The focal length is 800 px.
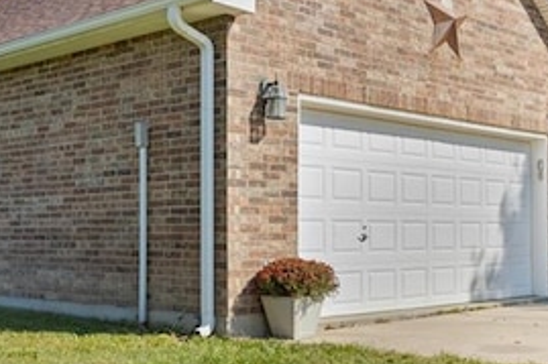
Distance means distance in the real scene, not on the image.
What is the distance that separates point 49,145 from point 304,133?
3.12m

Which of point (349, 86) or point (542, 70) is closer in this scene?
point (349, 86)

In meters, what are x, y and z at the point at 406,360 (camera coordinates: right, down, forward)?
(1.01, 1.37, 6.12)

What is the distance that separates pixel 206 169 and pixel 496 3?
545 cm

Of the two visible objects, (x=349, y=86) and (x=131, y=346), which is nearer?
(x=131, y=346)

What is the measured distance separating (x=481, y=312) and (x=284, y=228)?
3293mm

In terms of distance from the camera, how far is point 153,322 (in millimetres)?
7950

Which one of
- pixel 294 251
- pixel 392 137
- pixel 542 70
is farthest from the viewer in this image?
pixel 542 70

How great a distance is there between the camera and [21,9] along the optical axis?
12.4m

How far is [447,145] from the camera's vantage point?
1022 centimetres

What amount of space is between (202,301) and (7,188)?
3805mm

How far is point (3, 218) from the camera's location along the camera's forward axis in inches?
394

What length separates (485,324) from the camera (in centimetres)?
860

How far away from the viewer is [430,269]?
9.85 m

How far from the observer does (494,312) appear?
9.82m

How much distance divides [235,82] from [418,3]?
3270mm

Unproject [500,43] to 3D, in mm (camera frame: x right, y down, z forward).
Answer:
(3007, -1842, 10937)

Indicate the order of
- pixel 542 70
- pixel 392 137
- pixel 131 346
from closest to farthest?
1. pixel 131 346
2. pixel 392 137
3. pixel 542 70

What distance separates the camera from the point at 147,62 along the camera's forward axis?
27.1 ft

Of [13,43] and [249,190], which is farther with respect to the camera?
[13,43]

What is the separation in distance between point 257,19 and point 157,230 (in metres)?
2.31

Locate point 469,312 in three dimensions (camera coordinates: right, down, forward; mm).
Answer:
(2367, 1588, 9782)

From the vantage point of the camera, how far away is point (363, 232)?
8.97 meters
